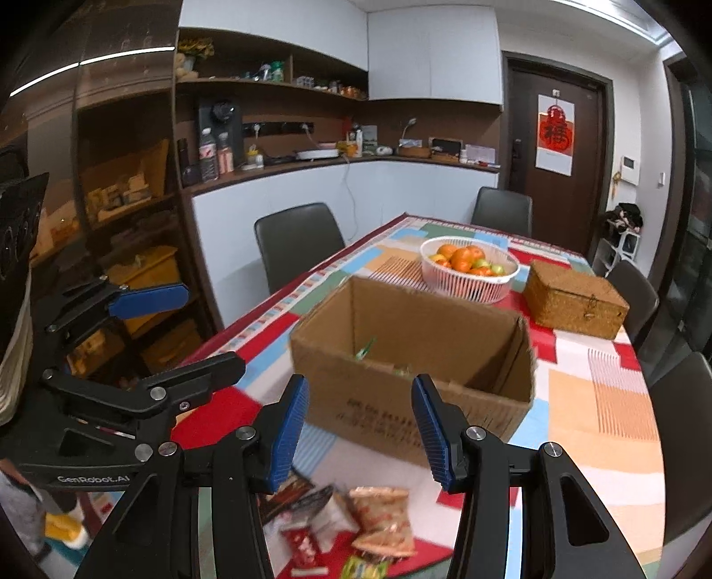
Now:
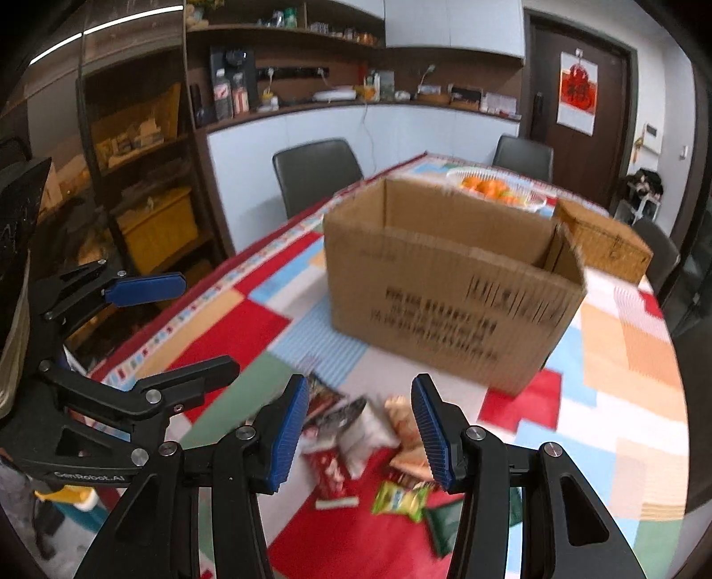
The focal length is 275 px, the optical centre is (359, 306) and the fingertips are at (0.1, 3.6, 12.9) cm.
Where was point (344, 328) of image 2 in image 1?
[315, 421]
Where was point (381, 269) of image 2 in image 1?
[341, 384]
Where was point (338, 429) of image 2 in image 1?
[310, 512]
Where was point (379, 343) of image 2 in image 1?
[346, 436]
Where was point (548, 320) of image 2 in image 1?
[494, 429]
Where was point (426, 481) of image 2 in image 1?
[386, 556]
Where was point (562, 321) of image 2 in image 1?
[509, 426]
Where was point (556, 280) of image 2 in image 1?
[499, 399]
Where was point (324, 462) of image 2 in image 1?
[297, 540]
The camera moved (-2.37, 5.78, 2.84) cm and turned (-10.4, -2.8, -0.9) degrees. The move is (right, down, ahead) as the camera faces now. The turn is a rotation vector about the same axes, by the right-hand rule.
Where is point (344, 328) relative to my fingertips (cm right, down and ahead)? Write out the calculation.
Same point in image 1: (315, 421)
Lens distortion: too large to triangulate
Depth ~ 31.3 cm
Right of the camera = (x - centre x) * depth / focal length = (344 - 359) * 31.3 / 275 = -1.7 cm
Down from the camera = (y - centre y) * depth / focal length = (328 - 306) * 31.3 / 275 = 2.5 cm
From the fingertips = (right, down, depth) - fingertips = (-1.7, 2.5, 31.3) - (0.1, 3.6, 12.9) = (-1.8, -1.1, 18.4) cm
Would closing now pinch that exact spot? no
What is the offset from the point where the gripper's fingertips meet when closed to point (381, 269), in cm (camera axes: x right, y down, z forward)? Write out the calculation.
Same point in image 1: (341, 384)
Lens distortion: small
Without the rotation = (341, 384) rotated by (10.4, 2.8, 0.9) degrees = (354, 332)
Parallax in y = 332 - 269 = 63 px
Pixels from centre = 332 - 306 = 26 px
Depth = (focal length * move down - pixels from centre * move ahead) / parallax = (275 * 5.78 - 26 * 2.84) / 63 = (1589.5 - 73.84) / 63 = 1515.66 / 63 = 24.1 cm
Right of the camera = (x - centre x) * depth / focal length = (381 - 359) * 24.1 / 275 = 1.9 cm
Down from the camera = (y - centre y) * depth / focal length = (269 - 306) * 24.1 / 275 = -3.2 cm
From the fingertips = (right, down, depth) - fingertips = (1.9, -3.2, 24.1) - (0.1, 3.6, 12.9) = (1.8, -6.8, 11.2) cm
Would closing now pinch that exact spot? no
